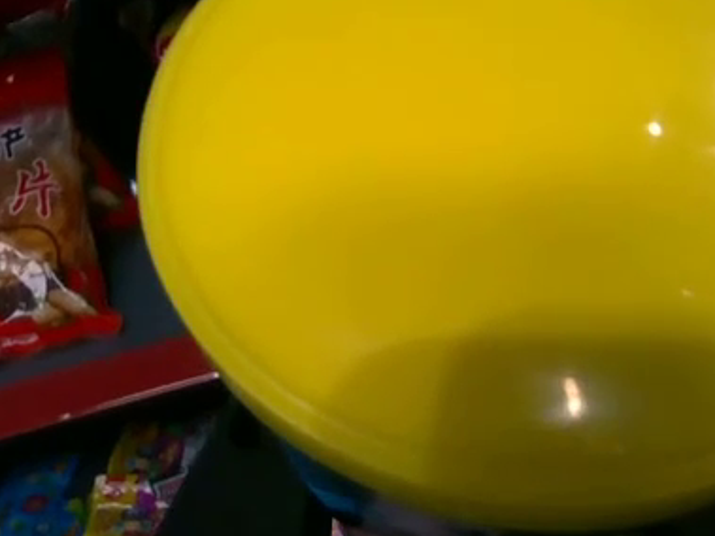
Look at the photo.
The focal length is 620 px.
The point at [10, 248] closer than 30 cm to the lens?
No
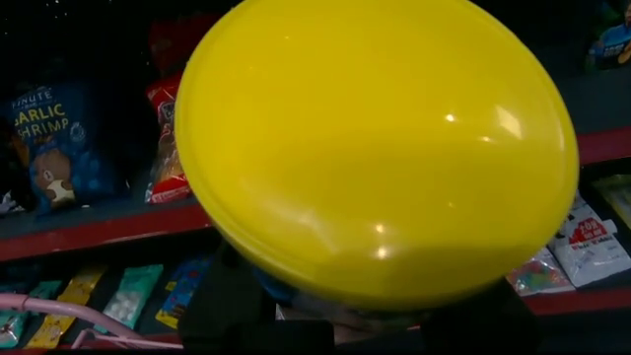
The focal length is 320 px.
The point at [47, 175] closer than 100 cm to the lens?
Yes
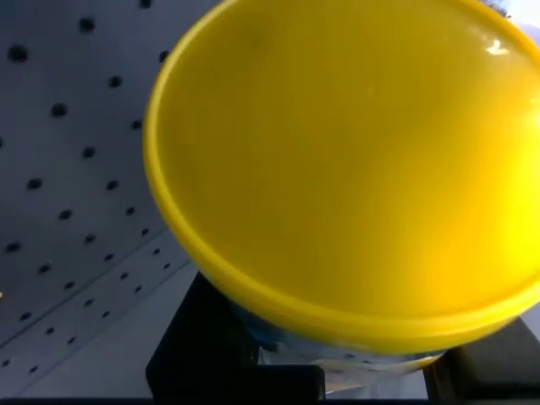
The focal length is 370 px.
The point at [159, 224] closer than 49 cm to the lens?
Yes
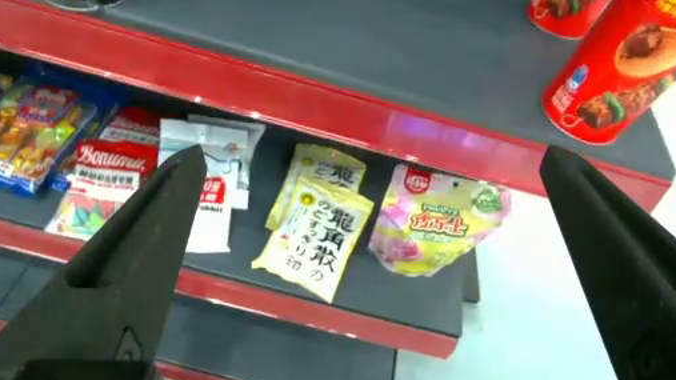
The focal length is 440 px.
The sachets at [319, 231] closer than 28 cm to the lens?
No
